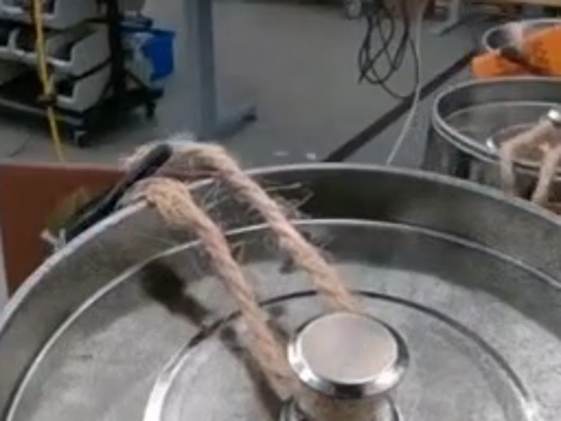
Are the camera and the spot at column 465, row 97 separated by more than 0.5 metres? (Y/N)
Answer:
N
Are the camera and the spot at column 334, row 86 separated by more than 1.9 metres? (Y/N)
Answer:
Y
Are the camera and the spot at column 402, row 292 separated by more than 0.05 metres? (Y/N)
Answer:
Y
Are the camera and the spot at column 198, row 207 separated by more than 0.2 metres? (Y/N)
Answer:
N
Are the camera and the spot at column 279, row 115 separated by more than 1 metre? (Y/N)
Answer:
Y
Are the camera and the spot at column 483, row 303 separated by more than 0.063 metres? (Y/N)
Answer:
Y
